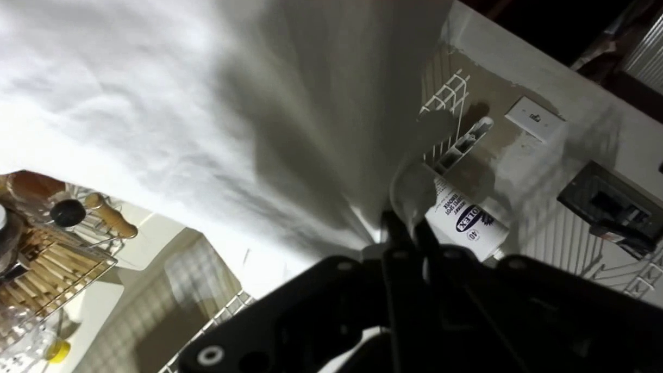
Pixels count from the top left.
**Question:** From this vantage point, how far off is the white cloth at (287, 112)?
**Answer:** 6.9 in

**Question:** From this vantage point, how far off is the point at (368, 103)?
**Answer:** 7.1 in

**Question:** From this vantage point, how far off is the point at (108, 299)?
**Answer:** 29.0 in

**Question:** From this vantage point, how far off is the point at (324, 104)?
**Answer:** 7.0 in

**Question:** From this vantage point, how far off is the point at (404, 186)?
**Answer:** 7.0 in

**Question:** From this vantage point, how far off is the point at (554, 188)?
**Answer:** 34.4 in

